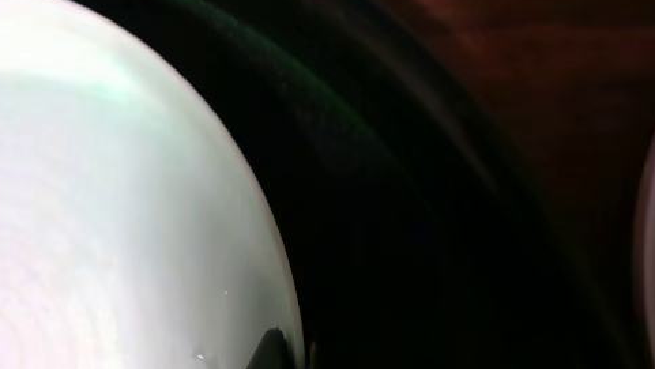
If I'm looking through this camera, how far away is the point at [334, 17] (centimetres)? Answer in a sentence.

From where the picture was taken, the point at [334, 17] is about 9.9 cm away.

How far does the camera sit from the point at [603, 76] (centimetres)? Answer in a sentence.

Looking through the camera, the point at [603, 76] is about 10.0 cm away.

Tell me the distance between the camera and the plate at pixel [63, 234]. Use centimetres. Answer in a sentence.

Seen from the camera, the plate at pixel [63, 234] lies at a depth of 10.8 cm.

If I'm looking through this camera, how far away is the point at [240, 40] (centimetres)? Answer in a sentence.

The distance between the lens and the point at [240, 40] is 10.2 cm.

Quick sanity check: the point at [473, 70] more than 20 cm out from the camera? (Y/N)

N.

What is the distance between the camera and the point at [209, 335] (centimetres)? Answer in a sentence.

The point at [209, 335] appears at a camera distance of 10.3 cm.

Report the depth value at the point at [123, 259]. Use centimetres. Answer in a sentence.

Along the camera's viewing axis, the point at [123, 259] is 10.7 cm out.

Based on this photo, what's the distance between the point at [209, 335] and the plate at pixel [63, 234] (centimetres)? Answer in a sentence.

The distance of the point at [209, 335] from the plate at pixel [63, 234] is about 4.6 cm.

